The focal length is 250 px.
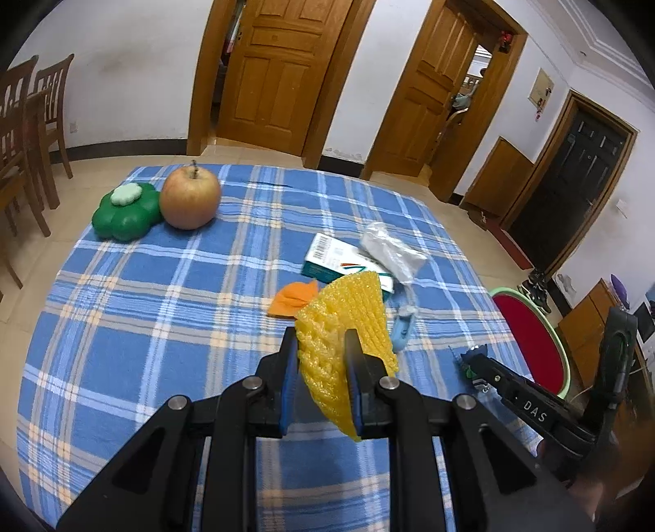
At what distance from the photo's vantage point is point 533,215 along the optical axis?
2069 mm

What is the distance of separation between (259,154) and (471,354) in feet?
6.350

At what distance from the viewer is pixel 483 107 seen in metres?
1.530

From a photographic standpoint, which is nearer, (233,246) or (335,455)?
(335,455)

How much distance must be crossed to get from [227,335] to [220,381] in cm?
3.8

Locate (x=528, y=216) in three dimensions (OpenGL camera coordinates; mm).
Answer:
(2341, 621, -2141)

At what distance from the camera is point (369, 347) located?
0.419ft

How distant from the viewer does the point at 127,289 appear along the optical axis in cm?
16.9

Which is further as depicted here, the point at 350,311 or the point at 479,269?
the point at 479,269

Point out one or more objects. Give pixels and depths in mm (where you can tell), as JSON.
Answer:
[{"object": "blue plaid tablecloth", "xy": [172, 310], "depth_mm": 174}, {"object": "yellow foam fruit net", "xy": [348, 323]}]

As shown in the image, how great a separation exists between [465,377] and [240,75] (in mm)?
2185

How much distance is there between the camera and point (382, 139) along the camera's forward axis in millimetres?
1700

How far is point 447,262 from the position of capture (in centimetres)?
34.5

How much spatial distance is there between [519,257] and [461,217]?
2.607ft

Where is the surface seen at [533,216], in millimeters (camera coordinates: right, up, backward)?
(2356, 612, -2074)

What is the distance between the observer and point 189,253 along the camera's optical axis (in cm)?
22.0

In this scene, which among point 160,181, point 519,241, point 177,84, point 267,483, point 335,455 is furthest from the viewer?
point 519,241

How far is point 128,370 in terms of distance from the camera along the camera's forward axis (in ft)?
0.420
